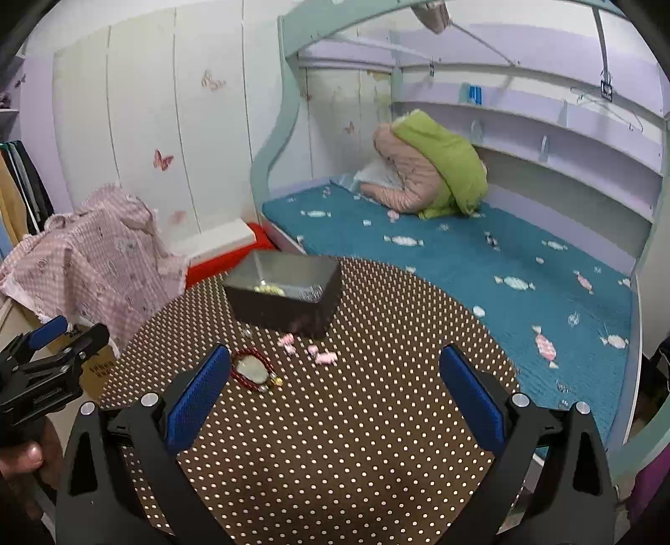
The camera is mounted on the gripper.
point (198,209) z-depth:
134 centimeters
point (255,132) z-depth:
130 centimeters
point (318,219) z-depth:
129 centimeters
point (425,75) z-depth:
134 centimeters
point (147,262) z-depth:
91 centimeters
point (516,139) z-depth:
103 centimeters
